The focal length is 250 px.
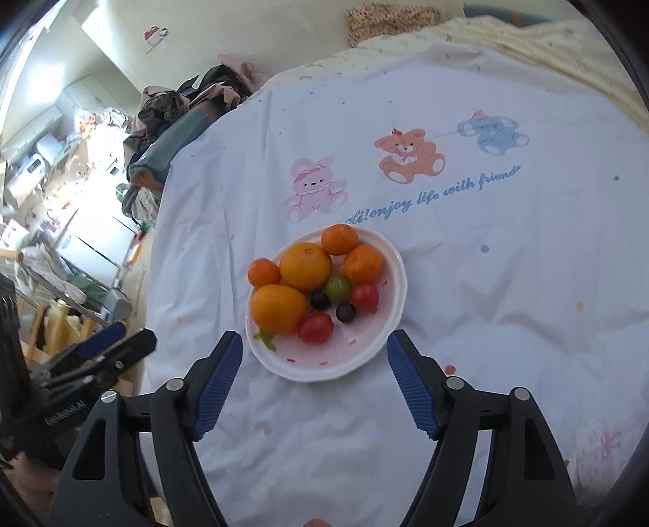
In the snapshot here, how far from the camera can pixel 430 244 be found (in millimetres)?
260

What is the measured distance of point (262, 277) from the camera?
298 mm

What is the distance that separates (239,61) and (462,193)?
55.07 inches

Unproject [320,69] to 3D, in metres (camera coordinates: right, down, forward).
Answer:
(0.022, -0.768, 0.736)

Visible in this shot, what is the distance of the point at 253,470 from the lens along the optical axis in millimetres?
197

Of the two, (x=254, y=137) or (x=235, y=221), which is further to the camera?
(x=254, y=137)

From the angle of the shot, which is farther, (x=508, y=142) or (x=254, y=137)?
(x=254, y=137)

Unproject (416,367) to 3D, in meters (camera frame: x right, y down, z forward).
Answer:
(0.038, 0.037, 0.084)

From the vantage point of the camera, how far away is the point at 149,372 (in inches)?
12.92

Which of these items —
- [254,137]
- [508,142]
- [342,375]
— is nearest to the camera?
[342,375]

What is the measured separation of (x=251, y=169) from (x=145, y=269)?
71.12 inches

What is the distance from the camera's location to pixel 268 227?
1.317 ft

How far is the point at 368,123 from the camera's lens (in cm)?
43.1

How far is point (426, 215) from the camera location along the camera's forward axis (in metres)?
0.28

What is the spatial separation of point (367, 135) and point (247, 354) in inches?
16.44

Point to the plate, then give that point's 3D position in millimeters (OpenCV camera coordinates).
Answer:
(400, 276), at (87, 7, 244)

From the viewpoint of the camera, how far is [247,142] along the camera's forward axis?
0.57m

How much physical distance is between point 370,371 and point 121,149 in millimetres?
3300
